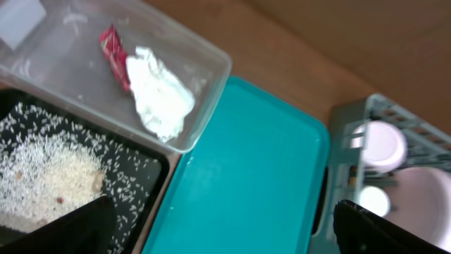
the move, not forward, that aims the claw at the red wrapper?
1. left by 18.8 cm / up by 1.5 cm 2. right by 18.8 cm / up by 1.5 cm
1.
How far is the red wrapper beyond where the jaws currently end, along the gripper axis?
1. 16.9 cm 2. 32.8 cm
2.
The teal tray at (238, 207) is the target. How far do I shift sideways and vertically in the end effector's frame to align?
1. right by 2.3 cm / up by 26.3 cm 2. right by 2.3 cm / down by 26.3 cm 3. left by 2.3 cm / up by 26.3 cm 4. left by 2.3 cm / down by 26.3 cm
2.
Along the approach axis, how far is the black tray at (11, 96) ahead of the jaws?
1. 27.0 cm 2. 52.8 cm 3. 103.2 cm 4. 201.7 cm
1.
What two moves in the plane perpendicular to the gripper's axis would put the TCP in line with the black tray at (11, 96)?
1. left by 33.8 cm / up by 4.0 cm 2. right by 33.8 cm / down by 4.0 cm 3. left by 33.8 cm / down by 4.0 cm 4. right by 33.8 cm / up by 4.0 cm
3.
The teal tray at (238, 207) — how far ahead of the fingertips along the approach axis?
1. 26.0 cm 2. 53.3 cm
1.
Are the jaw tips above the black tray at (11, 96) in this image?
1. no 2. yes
1.
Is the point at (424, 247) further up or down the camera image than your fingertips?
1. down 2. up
1.
